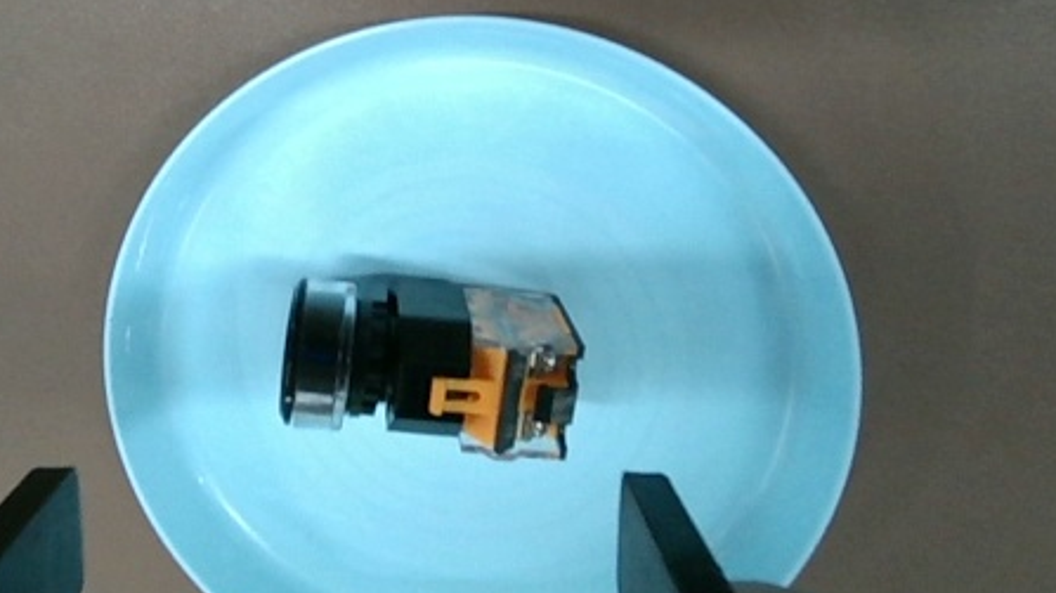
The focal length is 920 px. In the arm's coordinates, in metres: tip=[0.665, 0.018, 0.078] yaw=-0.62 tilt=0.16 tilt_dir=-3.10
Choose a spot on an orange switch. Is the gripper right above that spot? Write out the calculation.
Orange switch: at (438, 367)
Where the gripper would land: (386, 411)
Offset right in the picture ≈ 0.012 m
Offset up in the picture ≈ 0.012 m
Picture right, in the arm's axes = (cos(yaw), sin(yaw)) = (cos(-0.62), sin(-0.62)) = (0.814, -0.581)
Picture up, in the arm's axes = (-sin(yaw), cos(yaw)) = (0.581, 0.814)
Move = offset right × picture right + offset up × picture up = 0.012 × (0.814, -0.581) + 0.012 × (0.581, 0.814) = (0.017, 0.003) m
New position = tip + move = (0.665, 0.018) + (0.017, 0.003) = (0.682, 0.021) m
Length of the move = √(0.017² + 0.003²) = 0.017 m
Lined up (within 0.02 m)? 0.017 < 0.02, so yes
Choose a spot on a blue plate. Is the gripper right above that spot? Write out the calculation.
Blue plate: at (686, 192)
Where the gripper would land: (386, 411)
Offset right in the picture ≈ 0.069 m
Offset up in the picture ≈ 0.047 m
Picture right, in the arm's axes = (cos(yaw), sin(yaw)) = (cos(-0.62), sin(-0.62)) = (0.814, -0.581)
Picture up, in the arm's axes = (-sin(yaw), cos(yaw)) = (0.581, 0.814)
Move = offset right × picture right + offset up × picture up = 0.069 × (0.814, -0.581) + 0.047 × (0.581, 0.814) = (0.083, -0.002) m
New position = tip + move = (0.665, 0.018) + (0.083, -0.002) = (0.748, 0.016) m
Length of the move = √(0.083² + (-0.002)²) = 0.083 m
Lined up (within 0.02 m)? 0.083 ≥ 0.02, so no
